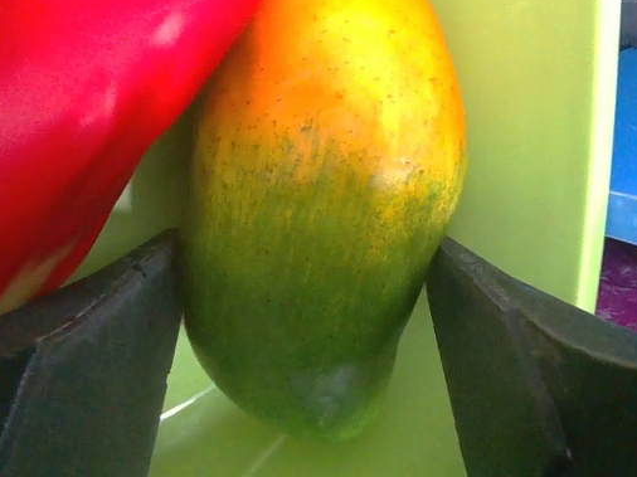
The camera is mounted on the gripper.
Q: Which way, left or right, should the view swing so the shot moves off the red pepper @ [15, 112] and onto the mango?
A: right
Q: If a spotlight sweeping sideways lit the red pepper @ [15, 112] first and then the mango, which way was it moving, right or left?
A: right
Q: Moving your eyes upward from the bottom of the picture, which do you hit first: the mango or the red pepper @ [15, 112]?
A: the mango
